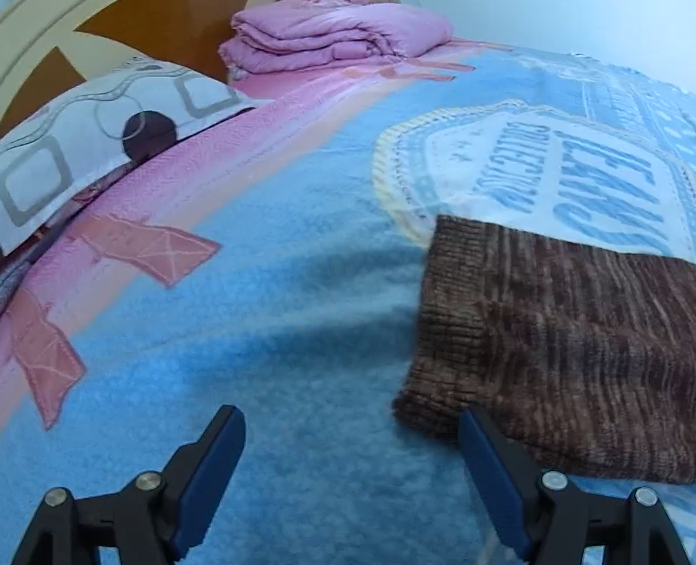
Compare the depth of the folded pink quilt @ (336,32) and the blue bedspread @ (244,329); which is closer to the camera? Tell me briefly.
Answer:
Looks like the blue bedspread.
Where along the depth axis is point (93,416), counting from the camera? Give it in mm. Roughly is fine. Tell me briefly.
Answer:
About 132 mm from the camera.
Range to point (339,243)? Give it in mm. Roughly is fine. Tell me briefly.
Answer:
Around 195 mm.
Give me the depth of point (279,506). Give it in mm. Roughly is fine. Tell me briefly.
Answer:
That's 100 mm.
From this vantage point, how far off is point (233,35)? Give it in mm. Roughly is fine. Tell me briefly.
Answer:
That's 720 mm.
Is point (205,493) or is point (439,256) the farther one from the camera? Tell me briefly.
Answer:
Point (439,256) is deeper.
Depth of point (397,219) from the viewer? Give it in mm. Roughly is fine. Tell me briefly.
Answer:
Looks like 207 mm.
